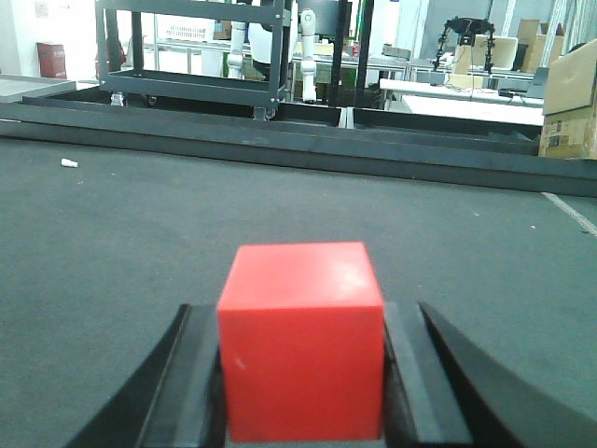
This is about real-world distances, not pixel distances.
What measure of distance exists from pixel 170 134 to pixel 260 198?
31.5cm

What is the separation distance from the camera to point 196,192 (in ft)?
2.780

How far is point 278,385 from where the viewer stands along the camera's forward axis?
9.6cm

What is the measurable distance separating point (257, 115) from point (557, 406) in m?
1.732

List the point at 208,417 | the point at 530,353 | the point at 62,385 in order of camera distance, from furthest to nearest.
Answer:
the point at 530,353, the point at 62,385, the point at 208,417

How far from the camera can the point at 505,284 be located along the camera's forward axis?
0.623m

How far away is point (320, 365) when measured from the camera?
0.094 m

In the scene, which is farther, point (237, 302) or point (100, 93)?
point (100, 93)

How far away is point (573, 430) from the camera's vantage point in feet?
0.220

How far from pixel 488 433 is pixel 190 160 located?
3.265 ft

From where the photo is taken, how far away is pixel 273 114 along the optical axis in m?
1.757

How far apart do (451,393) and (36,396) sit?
1.357 ft

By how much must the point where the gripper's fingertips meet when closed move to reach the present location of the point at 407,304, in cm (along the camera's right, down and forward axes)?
(13.1, 8.6, 43.8)

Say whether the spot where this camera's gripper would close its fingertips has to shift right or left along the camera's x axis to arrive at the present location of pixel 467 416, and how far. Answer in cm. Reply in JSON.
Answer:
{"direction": "right", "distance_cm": 2.8}

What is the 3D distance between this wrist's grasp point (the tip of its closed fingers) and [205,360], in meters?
0.027

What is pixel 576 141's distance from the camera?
3.351 feet

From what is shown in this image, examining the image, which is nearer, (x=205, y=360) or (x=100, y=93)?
(x=205, y=360)

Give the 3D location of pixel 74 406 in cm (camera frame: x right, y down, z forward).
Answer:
(-18.5, 16.3, 38.3)

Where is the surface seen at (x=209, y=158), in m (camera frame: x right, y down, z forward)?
(-0.201, -0.114, 1.036)

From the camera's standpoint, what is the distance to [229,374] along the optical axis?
94mm

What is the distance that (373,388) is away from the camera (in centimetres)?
9.7

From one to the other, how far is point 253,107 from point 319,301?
71.04 inches

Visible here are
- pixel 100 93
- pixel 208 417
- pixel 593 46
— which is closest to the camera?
pixel 208 417

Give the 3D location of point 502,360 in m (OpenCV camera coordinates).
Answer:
(0.209, 0.156, 0.477)

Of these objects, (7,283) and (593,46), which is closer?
(7,283)

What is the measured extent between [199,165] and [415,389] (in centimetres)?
93.0

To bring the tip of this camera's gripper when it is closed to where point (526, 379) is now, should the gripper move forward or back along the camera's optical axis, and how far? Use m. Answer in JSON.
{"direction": "forward", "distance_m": 0.333}
